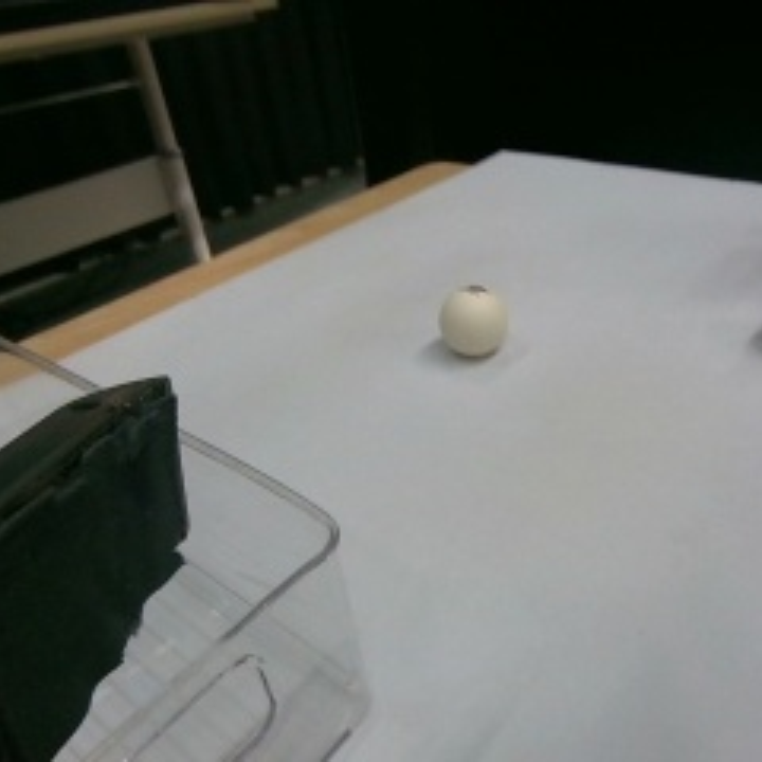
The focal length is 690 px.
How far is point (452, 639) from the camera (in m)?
0.246
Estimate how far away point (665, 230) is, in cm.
55.0
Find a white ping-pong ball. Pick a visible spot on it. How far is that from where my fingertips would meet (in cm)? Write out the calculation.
Where the fingertips would meet: pixel (519, 421), depth ~ 11.2 cm
White ping-pong ball: pixel (474, 315), depth ~ 38.8 cm
Forward = object depth - fingertip depth = 38.8 - 11.2 = 27.6 cm
Right of the fingertips ~ 0.1 cm
Down from the fingertips ~ -4.3 cm
Distance = sqrt(forward**2 + right**2 + down**2) = sqrt(27.6**2 + 0.1**2 + (-4.3)**2) = 27.9 cm
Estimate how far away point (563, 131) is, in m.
1.332
